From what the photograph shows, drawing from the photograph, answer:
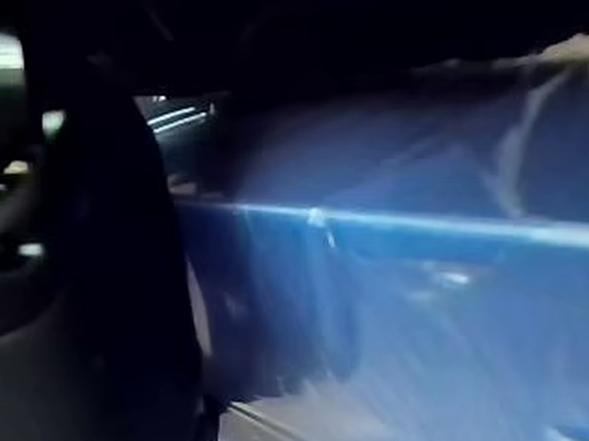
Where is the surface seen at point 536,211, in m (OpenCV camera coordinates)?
(0.022, -0.001, 0.053)

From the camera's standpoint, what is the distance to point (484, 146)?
0.06 metres

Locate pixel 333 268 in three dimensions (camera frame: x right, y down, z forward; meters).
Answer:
(0.004, 0.006, 0.064)

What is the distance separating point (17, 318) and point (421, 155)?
4.5cm

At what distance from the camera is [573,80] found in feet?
0.21

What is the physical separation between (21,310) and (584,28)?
0.207 feet

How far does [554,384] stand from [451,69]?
0.127 feet

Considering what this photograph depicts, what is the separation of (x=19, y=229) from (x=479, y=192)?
4.4 cm

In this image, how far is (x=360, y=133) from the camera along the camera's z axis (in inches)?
2.74

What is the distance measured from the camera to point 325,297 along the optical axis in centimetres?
6.7

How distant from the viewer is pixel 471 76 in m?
0.07

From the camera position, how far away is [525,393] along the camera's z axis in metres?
0.06

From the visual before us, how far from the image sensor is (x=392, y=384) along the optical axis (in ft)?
0.22

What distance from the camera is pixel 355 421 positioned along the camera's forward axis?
7.5 centimetres

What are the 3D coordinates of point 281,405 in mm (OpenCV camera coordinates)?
(-2, 28, 82)

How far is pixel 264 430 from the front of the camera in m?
0.09
